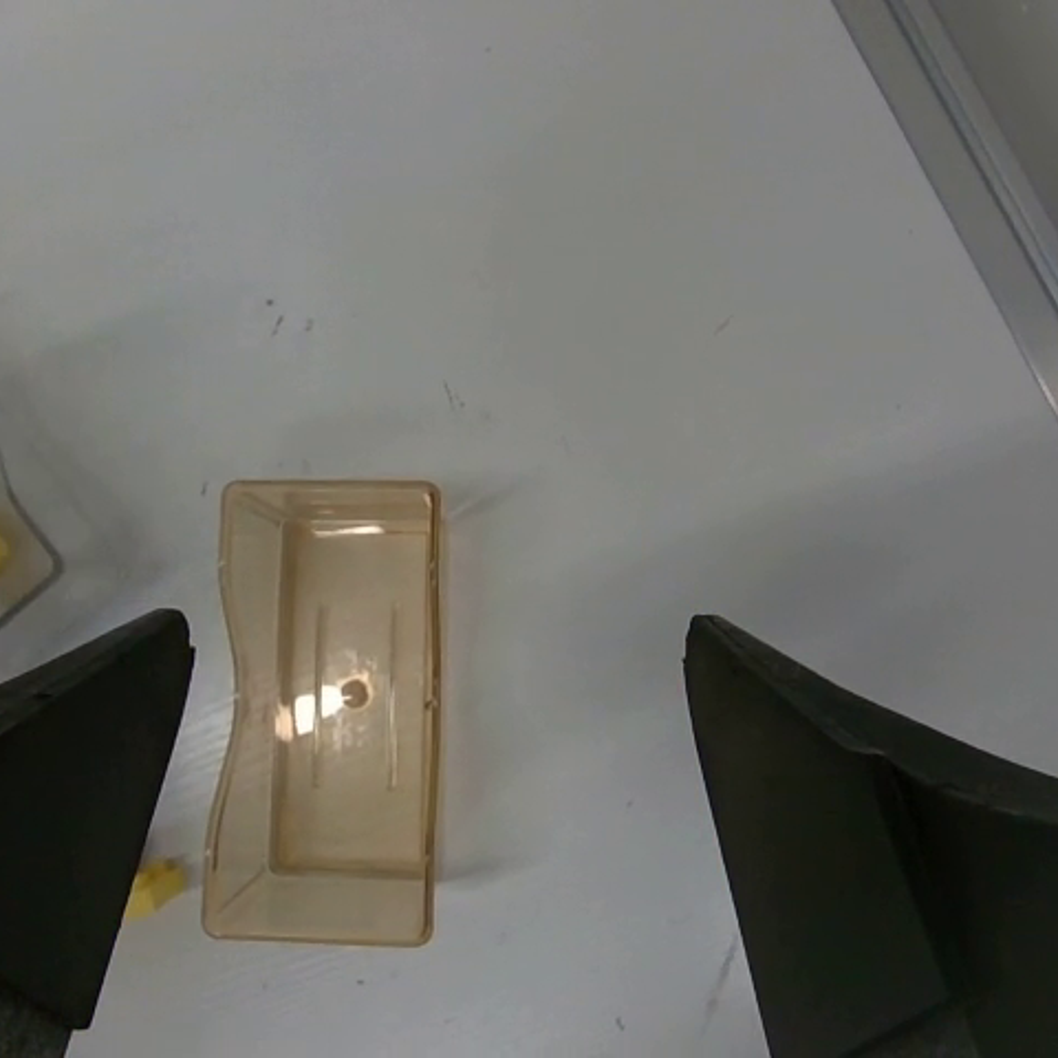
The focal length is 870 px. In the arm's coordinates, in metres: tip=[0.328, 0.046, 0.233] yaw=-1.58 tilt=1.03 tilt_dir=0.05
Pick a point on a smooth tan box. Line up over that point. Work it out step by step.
Smooth tan box: at (250, 726)
Spot straight below the gripper: (509, 649)
Gap right in the image ≈ -0.106 m
Gap up in the image ≈ -0.032 m
Image right, in the arm's axes = (cos(yaw), sin(yaw)) = (cos(-1.58), sin(-1.58)) = (-0.009, -1.000)
Image up, in the arm's axes = (-sin(yaw), cos(yaw)) = (1.000, -0.009)
Move = gap right × image right + gap up × image up = -0.106 × (-0.009, -1.000) + (-0.032) × (1.000, -0.009) = (-0.031, 0.106) m
Goal = tip + move = (0.328, 0.046) + (-0.031, 0.106) = (0.297, 0.152) m
Distance to move = √((-0.031)² + 0.106²) = 0.110 m
Already lined up (within 0.02 m)? 0.110 ≥ 0.02, so no
